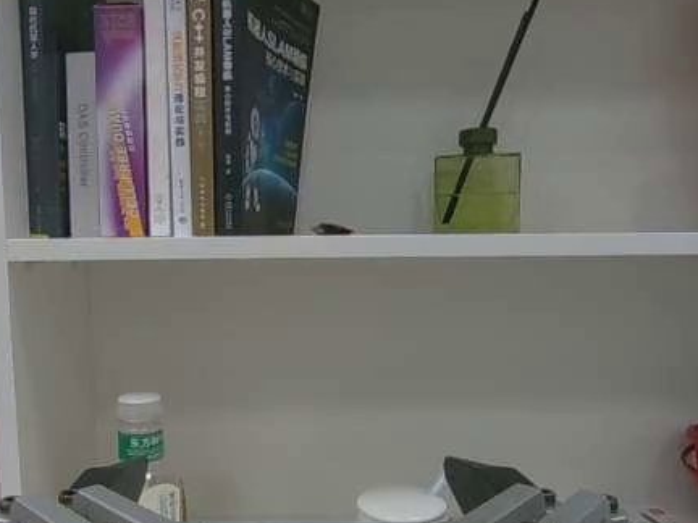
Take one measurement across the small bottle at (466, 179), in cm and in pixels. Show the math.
True size ≈ 8.7 cm
Opposite edges: (434, 179), (518, 181)
Size in pixels = √((518 − 434)² + (181 − 179)²) = 84 px
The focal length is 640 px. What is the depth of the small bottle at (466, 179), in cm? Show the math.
Depth = focal length × true size ÷ size in pixels = 640 × 8.7 ÷ 84 = 66.3 cm
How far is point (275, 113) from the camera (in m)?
0.649
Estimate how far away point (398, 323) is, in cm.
77.0
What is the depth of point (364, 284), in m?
0.764
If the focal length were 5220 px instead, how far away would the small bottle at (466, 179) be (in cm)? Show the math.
Depth = focal length × true size ÷ size in pixels = 5220 × 8.7 ÷ 84 = 540.6 cm
